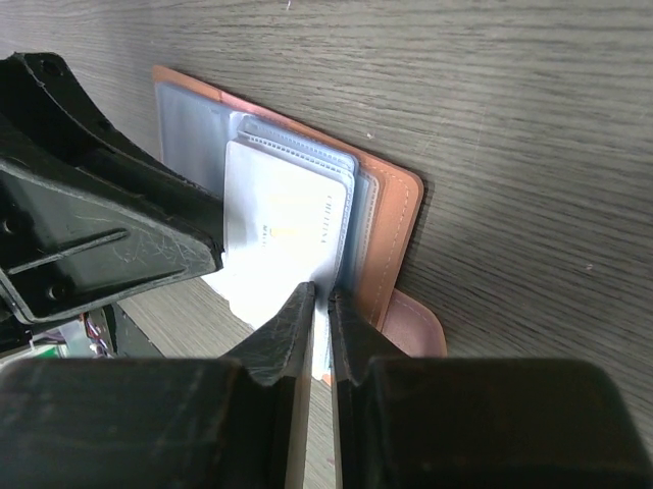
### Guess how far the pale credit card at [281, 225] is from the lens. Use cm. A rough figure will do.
15

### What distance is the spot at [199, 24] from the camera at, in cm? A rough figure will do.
17

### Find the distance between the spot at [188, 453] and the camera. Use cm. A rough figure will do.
3

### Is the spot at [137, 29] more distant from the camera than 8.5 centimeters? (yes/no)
Yes

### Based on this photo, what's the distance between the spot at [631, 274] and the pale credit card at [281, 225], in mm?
105

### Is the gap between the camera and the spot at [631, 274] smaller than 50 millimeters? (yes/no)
No

